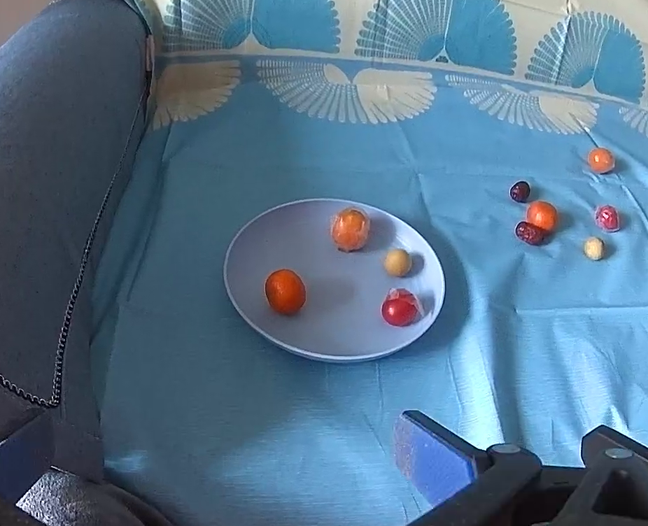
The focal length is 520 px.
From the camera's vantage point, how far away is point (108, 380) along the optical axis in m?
0.353

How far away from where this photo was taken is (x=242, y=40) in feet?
2.271

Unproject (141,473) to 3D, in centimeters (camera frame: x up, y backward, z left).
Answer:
(-14.2, -31.4, 11.9)

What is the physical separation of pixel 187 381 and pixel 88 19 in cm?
48.3

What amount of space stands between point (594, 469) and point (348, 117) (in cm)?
62.8

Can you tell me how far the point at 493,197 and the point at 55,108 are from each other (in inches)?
18.50

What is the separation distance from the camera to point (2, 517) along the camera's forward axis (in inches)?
2.40

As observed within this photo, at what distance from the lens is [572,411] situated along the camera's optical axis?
38.4 centimetres

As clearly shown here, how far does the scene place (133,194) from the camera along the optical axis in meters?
0.531

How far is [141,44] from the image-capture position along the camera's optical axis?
2.055 ft

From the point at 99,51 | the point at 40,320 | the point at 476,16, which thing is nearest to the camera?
the point at 40,320

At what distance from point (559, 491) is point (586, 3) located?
86.9 centimetres

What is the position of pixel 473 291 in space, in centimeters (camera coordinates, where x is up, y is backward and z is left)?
(-2.4, -46.2, -13.7)

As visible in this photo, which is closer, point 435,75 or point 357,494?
point 357,494

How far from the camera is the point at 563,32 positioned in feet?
2.399

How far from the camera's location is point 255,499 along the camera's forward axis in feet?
1.052

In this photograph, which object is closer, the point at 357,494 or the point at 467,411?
the point at 357,494

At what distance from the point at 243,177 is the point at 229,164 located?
0.032 m

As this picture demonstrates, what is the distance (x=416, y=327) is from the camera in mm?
421

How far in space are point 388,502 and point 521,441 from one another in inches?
4.55

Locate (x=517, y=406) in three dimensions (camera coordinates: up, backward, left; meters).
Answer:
(-0.110, -0.384, -0.157)

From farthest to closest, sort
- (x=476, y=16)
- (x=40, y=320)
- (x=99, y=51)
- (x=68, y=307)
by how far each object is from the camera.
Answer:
(x=476, y=16), (x=99, y=51), (x=68, y=307), (x=40, y=320)

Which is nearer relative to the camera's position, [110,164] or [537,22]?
[110,164]
